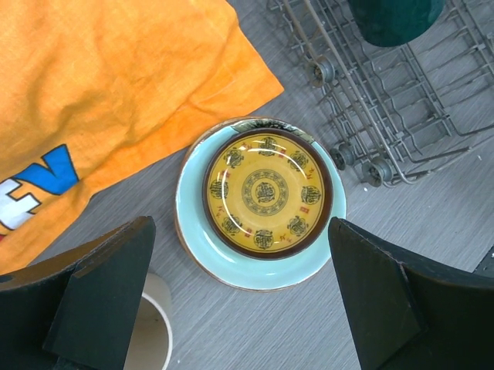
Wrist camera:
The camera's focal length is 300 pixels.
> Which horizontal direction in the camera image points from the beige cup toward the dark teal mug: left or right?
Right
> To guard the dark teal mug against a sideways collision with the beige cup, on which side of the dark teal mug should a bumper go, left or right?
Left
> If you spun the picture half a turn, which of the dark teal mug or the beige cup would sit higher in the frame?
The beige cup
